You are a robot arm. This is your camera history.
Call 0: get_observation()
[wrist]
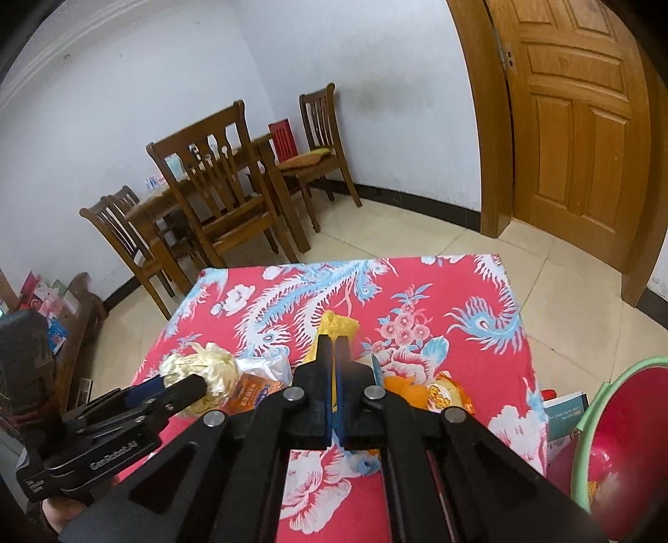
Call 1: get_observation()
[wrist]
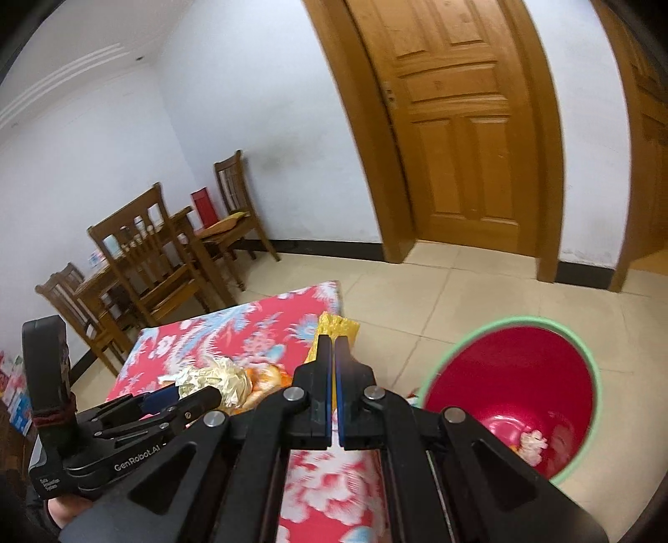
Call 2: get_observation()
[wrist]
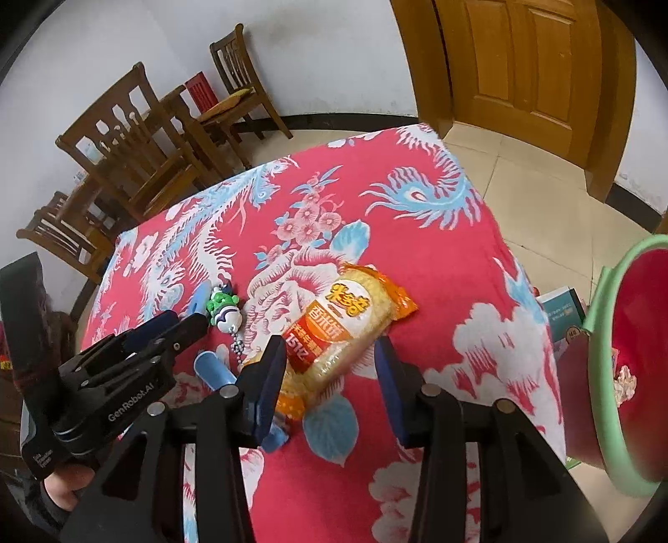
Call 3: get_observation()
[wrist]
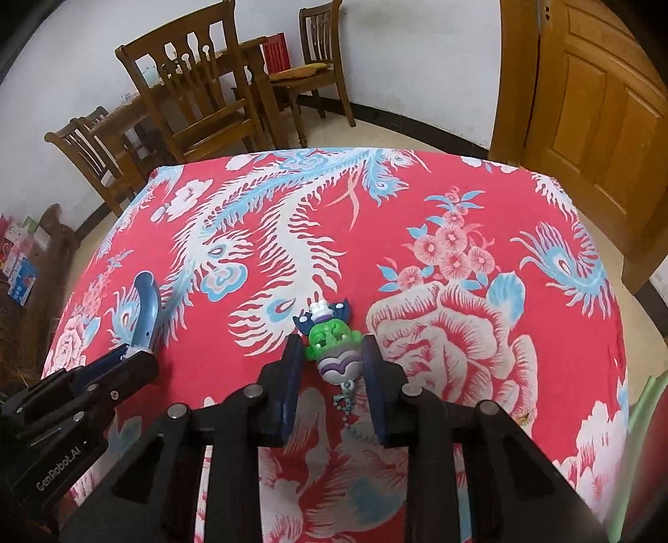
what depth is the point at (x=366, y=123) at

~5 ft

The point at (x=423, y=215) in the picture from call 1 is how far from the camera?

~5 ft

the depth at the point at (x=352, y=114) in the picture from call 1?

~3 ft

